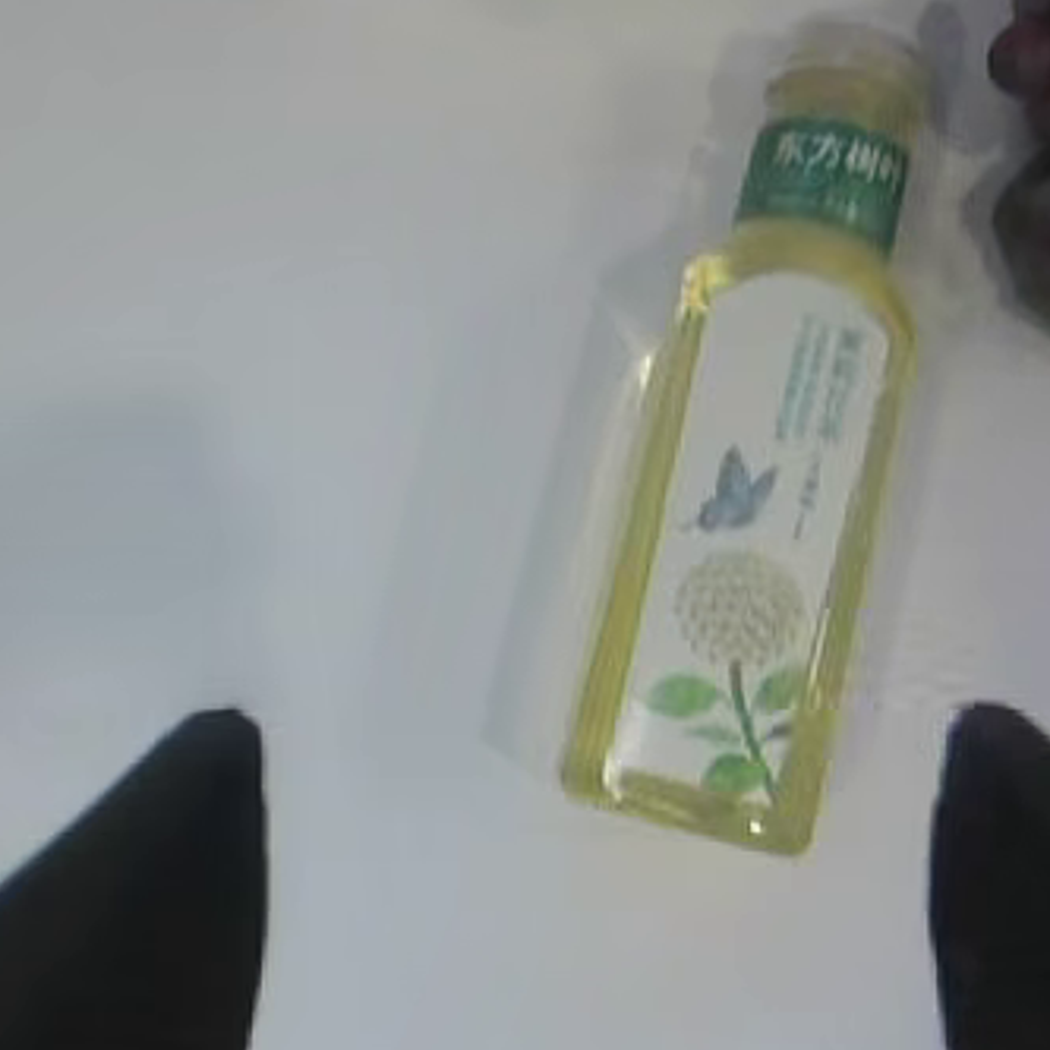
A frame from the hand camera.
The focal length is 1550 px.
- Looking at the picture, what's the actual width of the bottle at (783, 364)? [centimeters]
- 5.8 centimeters
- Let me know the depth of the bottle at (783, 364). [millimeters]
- 360 millimeters
